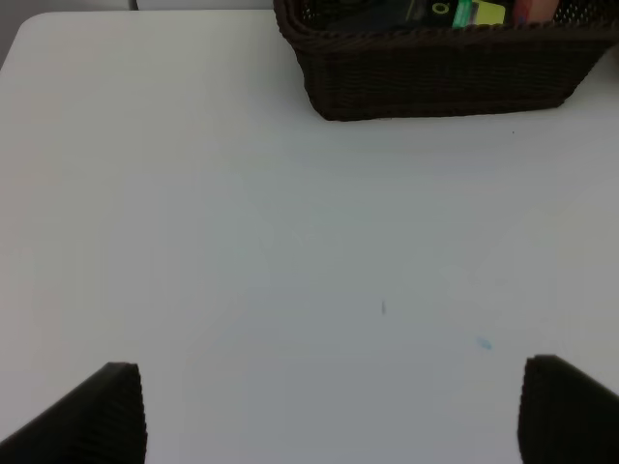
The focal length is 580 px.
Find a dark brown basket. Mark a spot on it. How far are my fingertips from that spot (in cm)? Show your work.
Where the fingertips would meet: at (331, 378), depth ≈ 12.4 cm
Dark brown basket: at (435, 72), depth ≈ 48.7 cm
Forward = object depth - fingertip depth = 48.7 - 12.4 = 36.3 cm
Right of the fingertips ≈ 9.6 cm
Down from the fingertips ≈ -16.5 cm
Straight-line distance = √(forward² + right² + down²) = √(36.3² + 9.6² + (-16.5)²) = 41.0 cm
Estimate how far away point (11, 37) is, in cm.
60.5
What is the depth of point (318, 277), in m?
0.440
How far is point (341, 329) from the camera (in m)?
0.415
